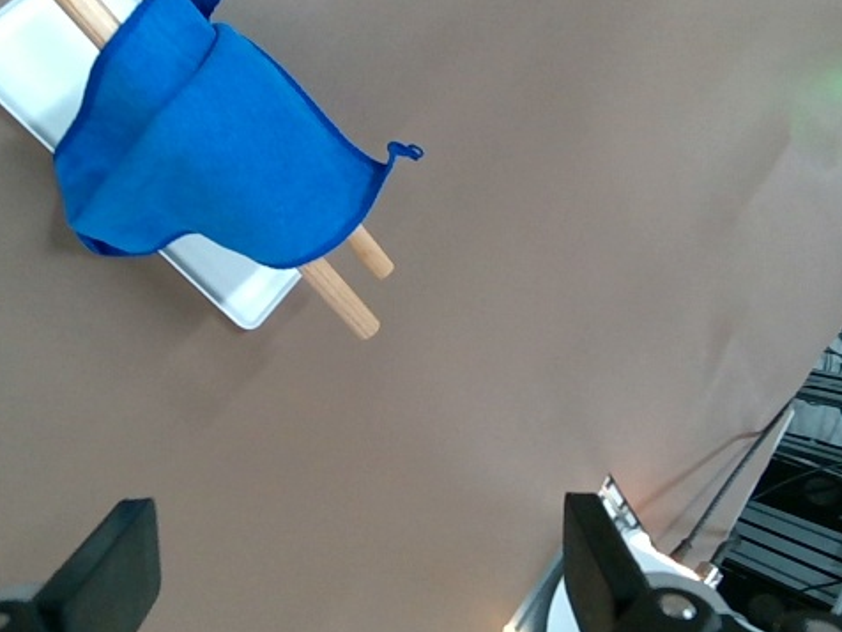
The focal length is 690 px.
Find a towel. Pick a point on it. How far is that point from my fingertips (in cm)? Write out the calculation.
Where the fingertips would meet: pixel (364, 507), depth: about 16.4 cm
Towel: pixel (195, 135), depth: about 30.4 cm
Ahead = object depth - fingertip depth = 30.4 - 16.4 = 14.0 cm
Right of the fingertips: about -8.4 cm
Down from the fingertips: about -11.2 cm
Total distance = sqrt(ahead^2 + right^2 + down^2) = sqrt(14.0^2 + (-8.4)^2 + (-11.2)^2) = 19.8 cm
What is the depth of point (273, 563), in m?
0.496
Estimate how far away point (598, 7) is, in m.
0.664
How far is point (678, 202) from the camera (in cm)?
76.1
